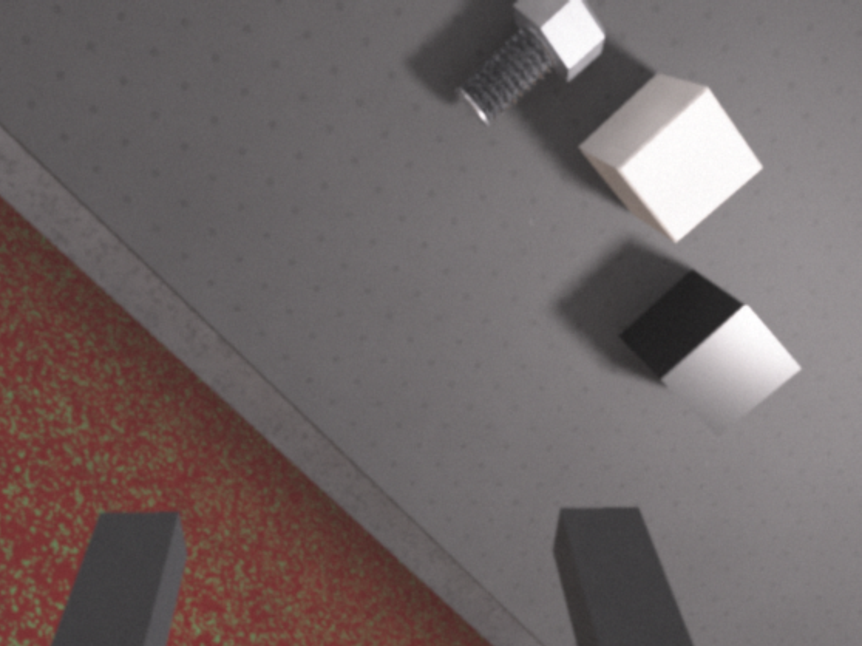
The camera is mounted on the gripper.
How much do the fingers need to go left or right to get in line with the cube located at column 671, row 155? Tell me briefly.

Probably 114 mm right.

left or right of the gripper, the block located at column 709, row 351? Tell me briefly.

right

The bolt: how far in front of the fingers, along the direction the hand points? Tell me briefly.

Looks like 210 mm.

